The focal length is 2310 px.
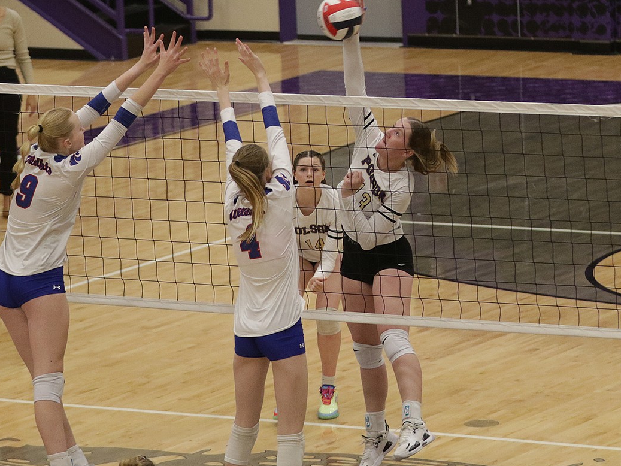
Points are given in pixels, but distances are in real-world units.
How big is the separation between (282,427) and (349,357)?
188 inches

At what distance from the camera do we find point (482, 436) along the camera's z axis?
462 inches

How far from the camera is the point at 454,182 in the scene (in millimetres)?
22296

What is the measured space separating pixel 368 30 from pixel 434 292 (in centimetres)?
2393

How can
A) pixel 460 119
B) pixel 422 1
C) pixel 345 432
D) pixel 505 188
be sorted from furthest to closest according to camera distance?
pixel 422 1 → pixel 460 119 → pixel 505 188 → pixel 345 432

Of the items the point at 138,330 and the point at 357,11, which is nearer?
the point at 357,11

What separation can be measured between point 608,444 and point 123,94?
2935 millimetres

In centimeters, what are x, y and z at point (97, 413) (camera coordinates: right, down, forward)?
(-117, 99, 1267)

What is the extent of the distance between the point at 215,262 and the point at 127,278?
1.16m

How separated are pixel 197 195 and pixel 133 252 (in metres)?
3.11

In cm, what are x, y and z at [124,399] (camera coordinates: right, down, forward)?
(-105, 94, 1309)

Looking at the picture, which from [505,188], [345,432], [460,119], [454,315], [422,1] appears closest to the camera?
[345,432]

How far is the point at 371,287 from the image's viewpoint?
10.9 metres

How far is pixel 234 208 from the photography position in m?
9.41

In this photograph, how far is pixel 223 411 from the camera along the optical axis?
12.6 m

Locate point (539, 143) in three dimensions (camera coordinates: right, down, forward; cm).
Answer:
(248, -97, 2503)

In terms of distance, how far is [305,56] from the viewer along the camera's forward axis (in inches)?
1473

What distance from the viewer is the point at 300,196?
483 inches

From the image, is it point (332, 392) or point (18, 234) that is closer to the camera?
point (18, 234)

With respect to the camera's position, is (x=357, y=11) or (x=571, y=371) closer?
(x=357, y=11)

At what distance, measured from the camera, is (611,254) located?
17.7 m

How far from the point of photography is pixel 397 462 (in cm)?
1131

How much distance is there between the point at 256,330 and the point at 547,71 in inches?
947
